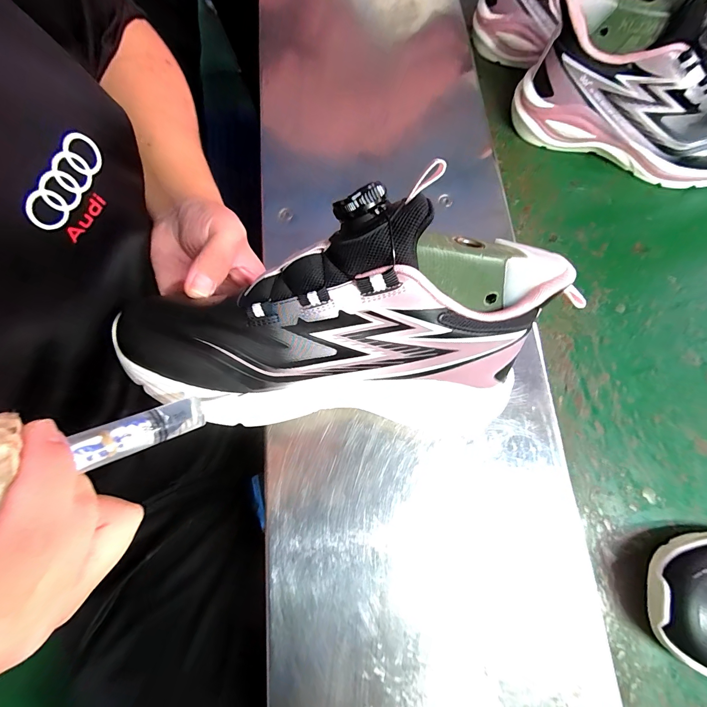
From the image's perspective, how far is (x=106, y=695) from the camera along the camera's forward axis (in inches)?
11.42

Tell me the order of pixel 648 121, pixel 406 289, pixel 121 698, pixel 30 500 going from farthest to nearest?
1. pixel 648 121
2. pixel 121 698
3. pixel 406 289
4. pixel 30 500

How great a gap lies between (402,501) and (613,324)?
26.0 cm

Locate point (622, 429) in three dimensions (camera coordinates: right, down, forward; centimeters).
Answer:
(23.4, 6.6, 29.8)

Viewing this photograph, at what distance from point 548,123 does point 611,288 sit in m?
0.182

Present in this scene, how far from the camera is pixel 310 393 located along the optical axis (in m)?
0.210

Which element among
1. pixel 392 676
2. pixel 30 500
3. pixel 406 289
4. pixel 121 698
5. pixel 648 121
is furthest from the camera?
pixel 648 121

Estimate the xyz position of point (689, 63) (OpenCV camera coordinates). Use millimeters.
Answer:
(276, -239, 282)

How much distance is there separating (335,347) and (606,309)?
293mm

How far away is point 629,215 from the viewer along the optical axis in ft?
1.152

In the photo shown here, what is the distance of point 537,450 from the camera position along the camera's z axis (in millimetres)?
271

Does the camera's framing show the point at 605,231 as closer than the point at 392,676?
No

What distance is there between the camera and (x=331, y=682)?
0.761ft

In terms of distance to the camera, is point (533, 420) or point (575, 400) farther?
point (575, 400)

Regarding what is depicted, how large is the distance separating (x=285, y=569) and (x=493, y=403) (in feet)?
0.634

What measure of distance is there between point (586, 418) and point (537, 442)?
6.8 centimetres

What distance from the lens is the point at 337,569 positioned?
0.830ft

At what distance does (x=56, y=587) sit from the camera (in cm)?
13.0

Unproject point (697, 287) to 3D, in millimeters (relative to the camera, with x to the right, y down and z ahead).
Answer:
(338, -64, 337)

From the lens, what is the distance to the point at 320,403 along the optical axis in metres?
0.221

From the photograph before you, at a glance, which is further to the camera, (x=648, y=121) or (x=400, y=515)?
(x=648, y=121)

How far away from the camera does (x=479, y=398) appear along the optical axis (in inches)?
8.58

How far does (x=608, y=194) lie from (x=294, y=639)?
498mm
